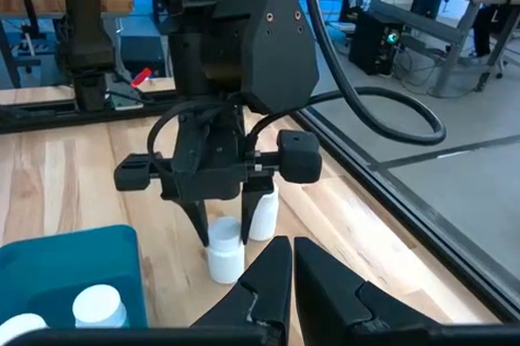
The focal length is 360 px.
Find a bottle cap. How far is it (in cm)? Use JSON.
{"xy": [97, 306], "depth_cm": 28.1}
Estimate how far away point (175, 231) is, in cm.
45.5
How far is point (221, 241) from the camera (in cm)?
35.6
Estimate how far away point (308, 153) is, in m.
0.309
